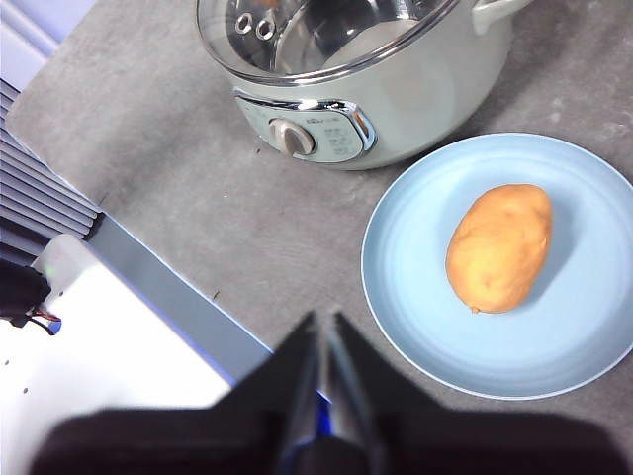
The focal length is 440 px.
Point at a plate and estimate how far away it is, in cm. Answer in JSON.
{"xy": [415, 298], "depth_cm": 35.1}
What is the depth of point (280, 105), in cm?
32.7
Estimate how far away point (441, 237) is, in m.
0.362
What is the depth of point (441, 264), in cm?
35.4
